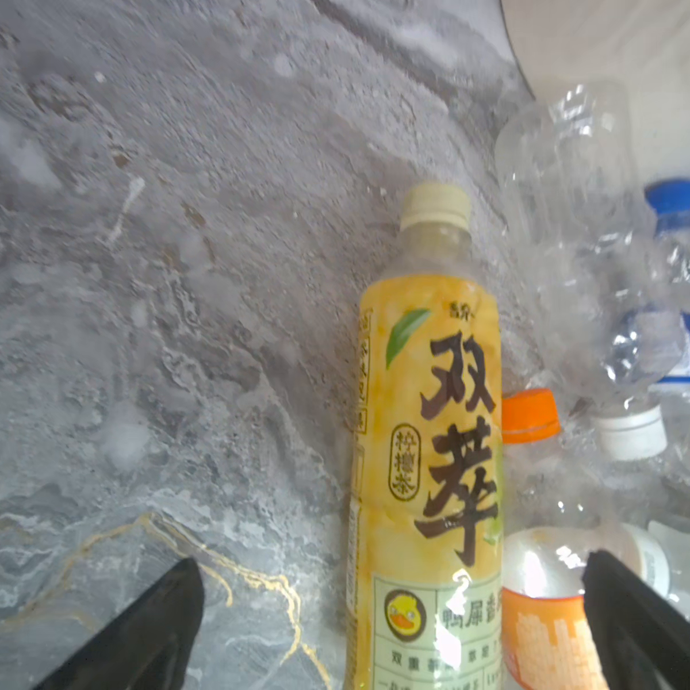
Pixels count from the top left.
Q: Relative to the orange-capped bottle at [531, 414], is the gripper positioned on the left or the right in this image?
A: left
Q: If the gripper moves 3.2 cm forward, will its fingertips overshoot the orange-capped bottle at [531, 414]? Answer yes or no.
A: no
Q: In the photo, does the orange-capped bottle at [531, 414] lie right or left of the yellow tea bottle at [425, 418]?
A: right
